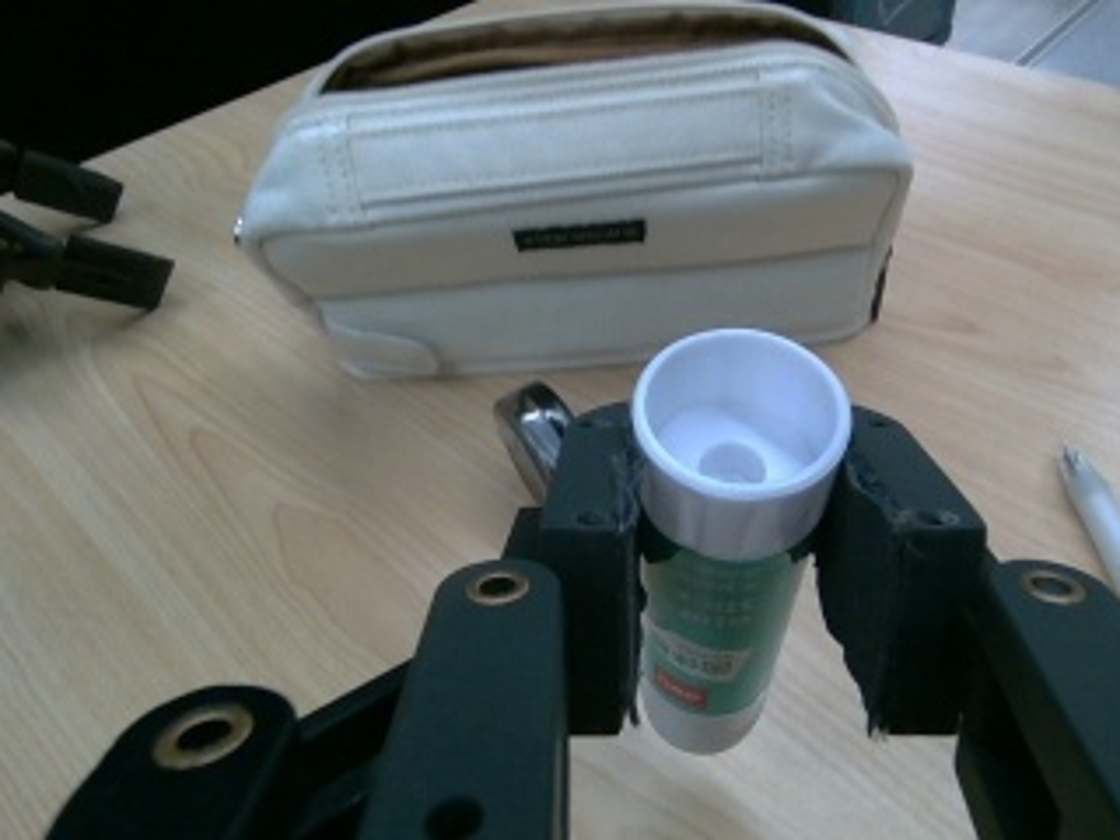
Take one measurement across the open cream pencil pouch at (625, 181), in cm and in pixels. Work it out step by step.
Actual span ≈ 19.4 cm
Edge pixels: (241, 222), (909, 151)
Span in the image = √((909 − 241)² + (222 − 151)²) = 672 px
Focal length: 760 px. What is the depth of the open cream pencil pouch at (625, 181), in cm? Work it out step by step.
Distance = focal length × actual span / span in the image = 760 × 19.4 / 672 = 21.9 cm
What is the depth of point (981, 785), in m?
0.071
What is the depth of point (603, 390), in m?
0.287
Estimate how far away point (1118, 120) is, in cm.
40.9
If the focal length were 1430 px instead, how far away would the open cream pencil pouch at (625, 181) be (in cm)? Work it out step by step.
Distance = focal length × actual span / span in the image = 1430 × 19.4 / 672 = 41.3 cm
